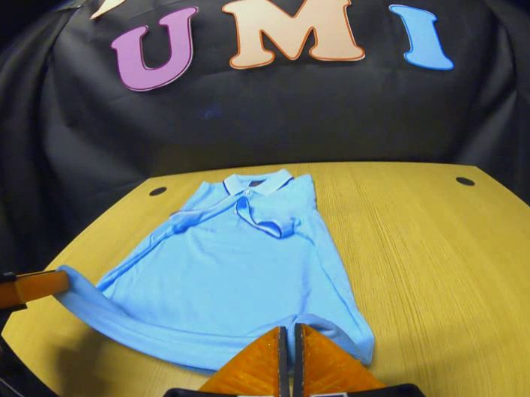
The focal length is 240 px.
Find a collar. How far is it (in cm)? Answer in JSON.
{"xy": [273, 179], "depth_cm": 53.3}
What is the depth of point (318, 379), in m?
0.084
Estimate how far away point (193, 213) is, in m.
0.413
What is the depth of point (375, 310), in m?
0.244
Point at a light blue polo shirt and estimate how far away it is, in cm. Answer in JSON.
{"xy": [233, 273], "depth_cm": 31.3}
